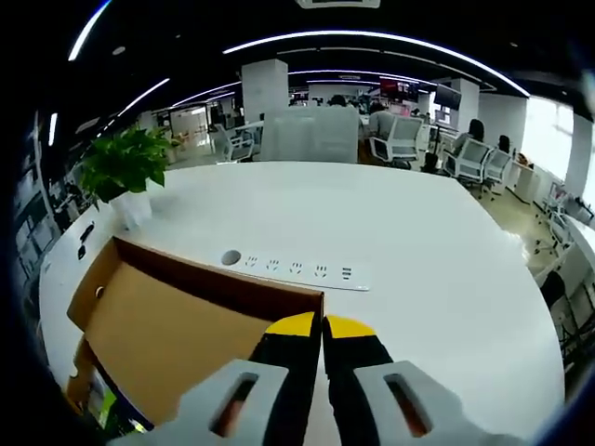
### please estimate depth for the spot at pixel column 405, row 160
Use meters. A rough figure will do. Use a full sentence.
The spot at pixel column 405, row 160 is at a depth of 2.12 m.

### Let me know the depth of the spot at pixel column 312, row 182. Use meters. A rough figure will do. Use a full sentence.
Looking through the camera, the spot at pixel column 312, row 182 is about 0.61 m away.

### How far is the spot at pixel column 375, row 203 beyond the spot at pixel column 311, row 247 as seen from the camera, in meters? A rough figure will do. Use a full sentence.
The extra depth of the spot at pixel column 375, row 203 over the spot at pixel column 311, row 247 is 0.13 m.

### Ranking the spot at pixel column 378, row 124 and the spot at pixel column 152, row 213 by distance from the camera, which comes out farther? Use a full sentence.
Out of the spot at pixel column 378, row 124 and the spot at pixel column 152, row 213, the one further from the camera is the spot at pixel column 378, row 124.

